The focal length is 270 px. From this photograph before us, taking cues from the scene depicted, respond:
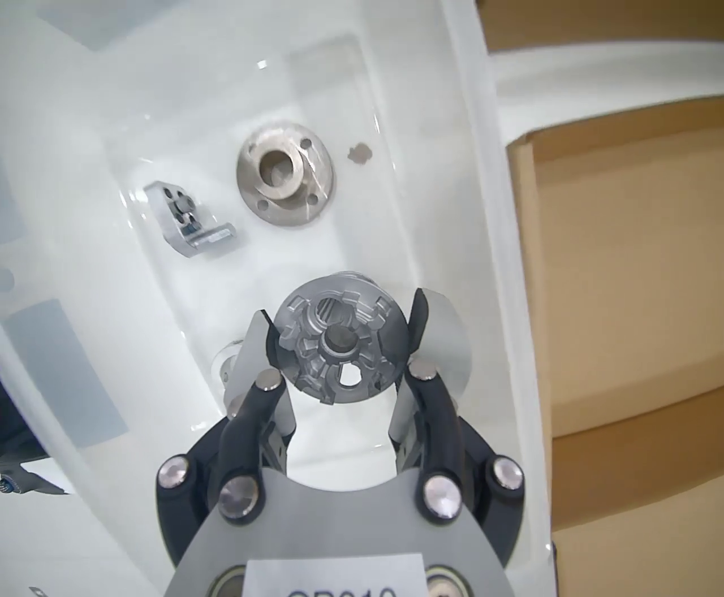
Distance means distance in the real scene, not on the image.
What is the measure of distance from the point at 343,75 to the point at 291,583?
212mm

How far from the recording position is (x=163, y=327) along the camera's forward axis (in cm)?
19.5

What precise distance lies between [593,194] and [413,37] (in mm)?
147

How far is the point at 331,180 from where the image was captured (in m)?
0.164

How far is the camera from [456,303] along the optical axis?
18.2cm

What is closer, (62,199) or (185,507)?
(185,507)

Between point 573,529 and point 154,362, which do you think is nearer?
point 573,529

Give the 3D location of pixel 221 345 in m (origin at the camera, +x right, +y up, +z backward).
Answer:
(-0.093, -0.029, -0.197)

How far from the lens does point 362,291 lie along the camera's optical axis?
108mm

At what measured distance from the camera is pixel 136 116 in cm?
16.0

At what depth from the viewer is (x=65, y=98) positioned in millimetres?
156

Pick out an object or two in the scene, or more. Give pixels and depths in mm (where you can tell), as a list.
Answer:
- dark grey slotted hub (340, 348): 111 mm
- clear plastic tray (486, 226)
- round metal flange (283, 174): 159 mm
- small angled bracket (184, 226): 160 mm

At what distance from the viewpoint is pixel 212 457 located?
7.4 cm

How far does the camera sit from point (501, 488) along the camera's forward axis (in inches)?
2.58

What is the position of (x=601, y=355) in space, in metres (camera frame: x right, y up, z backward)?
(0.177, -0.035, -0.186)

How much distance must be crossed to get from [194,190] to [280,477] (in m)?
0.177

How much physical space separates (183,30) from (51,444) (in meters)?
0.355

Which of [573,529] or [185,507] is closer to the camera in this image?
[185,507]
